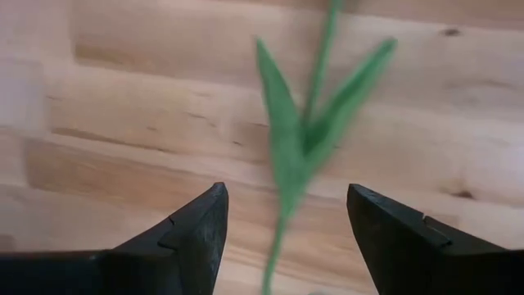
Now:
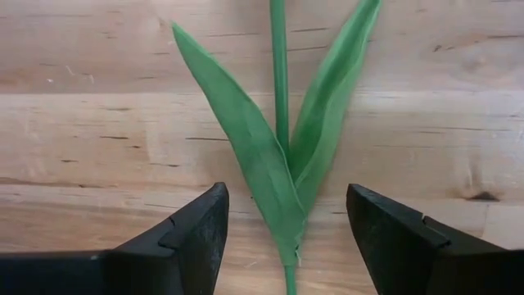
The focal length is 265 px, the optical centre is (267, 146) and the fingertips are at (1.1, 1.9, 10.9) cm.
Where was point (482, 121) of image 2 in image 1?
[472, 140]
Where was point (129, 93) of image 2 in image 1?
[212, 82]
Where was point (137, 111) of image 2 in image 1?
[215, 97]
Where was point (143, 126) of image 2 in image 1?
[219, 110]
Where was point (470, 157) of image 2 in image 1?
[459, 165]
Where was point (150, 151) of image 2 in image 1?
[221, 129]
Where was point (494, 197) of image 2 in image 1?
[472, 195]
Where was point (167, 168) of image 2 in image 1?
[231, 144]
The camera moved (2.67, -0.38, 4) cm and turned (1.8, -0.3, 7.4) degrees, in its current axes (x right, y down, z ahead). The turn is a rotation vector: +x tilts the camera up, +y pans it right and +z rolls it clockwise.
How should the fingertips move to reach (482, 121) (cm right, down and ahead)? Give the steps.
Same point in image 1: (472, 140)
Lens distortion: small
Without the rotation = (472, 140) rotated by (-1.8, 0.3, -7.4) degrees = (472, 122)
Disparity in x = 472 − 482 = -10 px
Pixels from centre = 472 − 267 = 205 px
Depth = (focal length × move right − pixels from centre × move ahead) ÷ disparity = (265 × 2.67 − 205 × 4) ÷ (-10) = (707.55 − 820) ÷ (-10) = -112.45 ÷ (-10) = 11.2 cm
Right of the camera = (x − centre x) × depth ÷ focal length = (482 − 267) × 11.2 ÷ 265 = 9.1 cm
Down from the camera = (y − centre y) × depth ÷ focal length = (121 − 146) × 11.2 ÷ 265 = -1.1 cm
Offset = (right, down, depth) − fingertips = (9.1, -1.1, 11.2) − (1.1, 1.9, 10.9) = (8.0, -3.0, 0.3) cm
Would closing now pinch that exact spot? no
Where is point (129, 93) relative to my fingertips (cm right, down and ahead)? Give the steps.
Same point in image 1: (212, 82)
Lens distortion: small
Without the rotation = (212, 82) rotated by (-1.8, 0.3, -7.4) degrees = (207, 98)
Disparity in x = 207 − 129 = 78 px
Pixels from centre = 207 − 267 = -60 px
Depth = (focal length × move right − pixels from centre × move ahead) ÷ disparity = (265 × 2.67 − (-60) × 4) ÷ 78 = (707.55 − (-240)) ÷ 78 = 947.55 ÷ 78 = 12.1 cm
Right of the camera = (x − centre x) × depth ÷ focal length = (129 − 267) × 12.1 ÷ 265 = -6.3 cm
Down from the camera = (y − centre y) × depth ÷ focal length = (93 − 146) × 12.1 ÷ 265 = -2.4 cm
Offset = (right, down, depth) − fingertips = (-6.3, -2.4, 12.1) − (1.1, 1.9, 10.9) = (-7.4, -4.3, 1.2) cm
Would closing now pinch that exact spot? no
